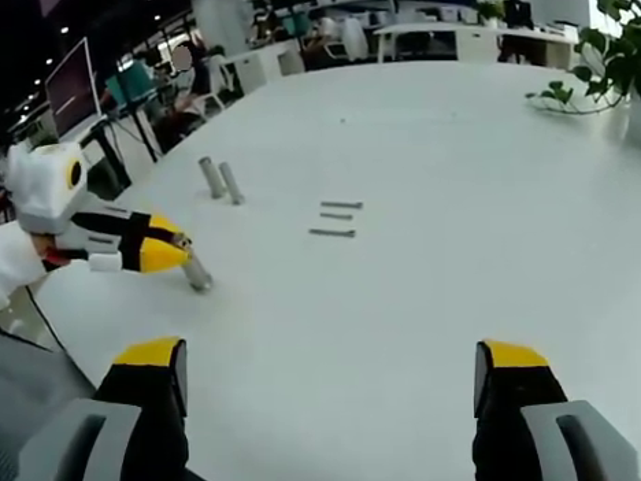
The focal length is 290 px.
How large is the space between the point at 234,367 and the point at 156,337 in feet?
0.34

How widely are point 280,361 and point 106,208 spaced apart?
220 mm

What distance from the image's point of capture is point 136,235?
0.23 m

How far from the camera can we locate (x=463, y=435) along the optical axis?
0.463ft

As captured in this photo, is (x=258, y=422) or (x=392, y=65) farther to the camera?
(x=392, y=65)

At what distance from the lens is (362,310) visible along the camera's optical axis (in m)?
0.24

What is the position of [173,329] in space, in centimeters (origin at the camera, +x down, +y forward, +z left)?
(9.4, 25.8, 14.9)

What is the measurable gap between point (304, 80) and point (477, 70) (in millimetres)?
611

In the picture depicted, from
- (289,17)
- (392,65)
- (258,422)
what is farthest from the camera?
(289,17)

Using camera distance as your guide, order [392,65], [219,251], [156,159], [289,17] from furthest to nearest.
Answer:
[289,17] > [156,159] > [392,65] > [219,251]

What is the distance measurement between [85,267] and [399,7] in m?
5.52

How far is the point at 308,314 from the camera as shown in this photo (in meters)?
0.24

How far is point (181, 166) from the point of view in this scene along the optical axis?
0.58 metres

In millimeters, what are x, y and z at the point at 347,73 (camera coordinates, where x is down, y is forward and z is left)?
(-588, 899, -97)

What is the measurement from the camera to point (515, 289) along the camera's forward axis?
20.6 centimetres

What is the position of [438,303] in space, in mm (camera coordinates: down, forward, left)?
(53, 221, -97)

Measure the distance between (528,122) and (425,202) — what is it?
330 mm

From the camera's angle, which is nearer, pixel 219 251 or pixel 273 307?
pixel 273 307

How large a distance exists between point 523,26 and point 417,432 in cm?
386.9

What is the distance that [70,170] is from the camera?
6.70 inches

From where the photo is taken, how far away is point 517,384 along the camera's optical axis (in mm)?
68

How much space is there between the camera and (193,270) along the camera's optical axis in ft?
0.88

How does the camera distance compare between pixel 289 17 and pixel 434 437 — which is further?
pixel 289 17
